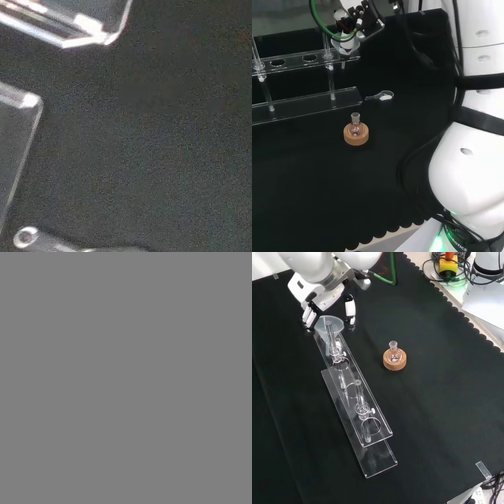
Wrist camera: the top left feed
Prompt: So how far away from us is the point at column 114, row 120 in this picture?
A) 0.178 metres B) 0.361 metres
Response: B) 0.361 metres

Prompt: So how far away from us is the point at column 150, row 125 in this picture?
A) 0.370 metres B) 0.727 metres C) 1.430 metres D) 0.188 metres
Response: A) 0.370 metres

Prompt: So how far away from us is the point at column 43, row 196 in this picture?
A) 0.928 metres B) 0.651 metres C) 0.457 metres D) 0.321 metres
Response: D) 0.321 metres

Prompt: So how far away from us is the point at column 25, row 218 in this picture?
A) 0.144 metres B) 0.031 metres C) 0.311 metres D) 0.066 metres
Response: C) 0.311 metres

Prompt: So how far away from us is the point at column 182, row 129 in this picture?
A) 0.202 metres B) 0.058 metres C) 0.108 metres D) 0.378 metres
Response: D) 0.378 metres

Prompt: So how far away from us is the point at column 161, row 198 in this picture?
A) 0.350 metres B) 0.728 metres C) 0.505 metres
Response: A) 0.350 metres

